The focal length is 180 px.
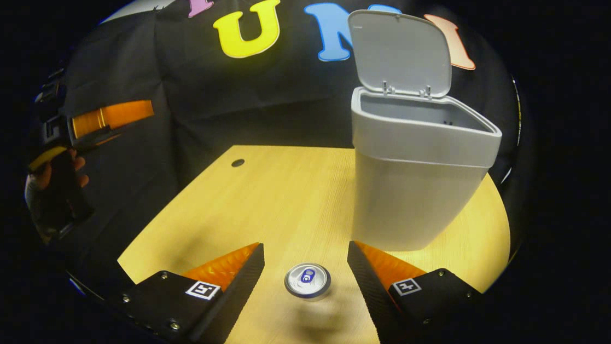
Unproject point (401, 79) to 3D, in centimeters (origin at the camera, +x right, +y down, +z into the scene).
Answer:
(17.2, -18.7, 23.8)

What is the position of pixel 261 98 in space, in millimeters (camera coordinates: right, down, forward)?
(-166, -320, 605)

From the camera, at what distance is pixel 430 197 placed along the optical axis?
17.5 cm

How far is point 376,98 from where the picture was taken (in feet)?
0.895

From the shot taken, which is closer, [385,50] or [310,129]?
[385,50]

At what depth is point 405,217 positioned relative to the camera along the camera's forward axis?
21.1 cm

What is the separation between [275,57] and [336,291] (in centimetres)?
75.1

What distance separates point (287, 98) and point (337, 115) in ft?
0.634

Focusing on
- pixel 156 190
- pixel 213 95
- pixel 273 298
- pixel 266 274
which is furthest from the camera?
pixel 156 190

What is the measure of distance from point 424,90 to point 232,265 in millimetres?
387

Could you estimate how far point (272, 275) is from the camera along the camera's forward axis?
28.1 centimetres

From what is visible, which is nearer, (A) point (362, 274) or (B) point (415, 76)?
(A) point (362, 274)

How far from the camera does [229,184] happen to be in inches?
20.44

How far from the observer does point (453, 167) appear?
0.139 metres

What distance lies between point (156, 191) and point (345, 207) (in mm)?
977

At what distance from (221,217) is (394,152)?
429 millimetres

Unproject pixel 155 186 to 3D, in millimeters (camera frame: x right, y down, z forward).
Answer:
(-826, 87, 696)

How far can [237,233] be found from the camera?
1.211ft

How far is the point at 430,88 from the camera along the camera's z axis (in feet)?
0.740

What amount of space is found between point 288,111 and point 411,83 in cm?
46.8

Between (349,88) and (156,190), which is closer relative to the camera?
(349,88)

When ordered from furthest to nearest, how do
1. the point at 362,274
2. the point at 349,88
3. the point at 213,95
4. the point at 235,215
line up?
the point at 213,95 → the point at 349,88 → the point at 235,215 → the point at 362,274

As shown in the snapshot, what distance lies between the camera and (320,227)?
0.367 m
